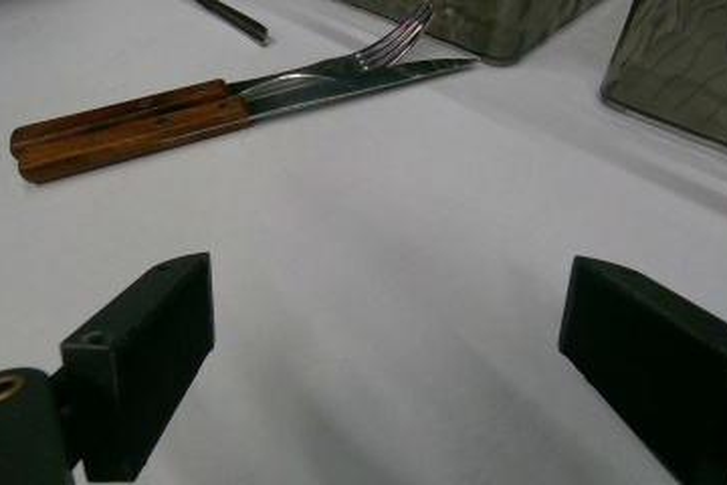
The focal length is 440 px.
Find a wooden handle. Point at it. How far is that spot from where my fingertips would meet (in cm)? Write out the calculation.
Where the fingertips would meet: at (377, 268), depth ≈ 11.2 cm
Wooden handle: at (55, 156), depth ≈ 18.2 cm
Forward = object depth - fingertip depth = 18.2 - 11.2 = 7.0 cm
Right of the fingertips ≈ -12.9 cm
Down from the fingertips ≈ -4.2 cm
Total distance = √(forward² + right² + down²) = √(7.0² + (-12.9)² + (-4.2)²) = 15.3 cm
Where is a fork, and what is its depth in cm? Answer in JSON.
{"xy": [382, 53], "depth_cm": 21.2}
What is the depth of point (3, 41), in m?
0.28
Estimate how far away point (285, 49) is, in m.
0.23
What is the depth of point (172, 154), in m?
0.19
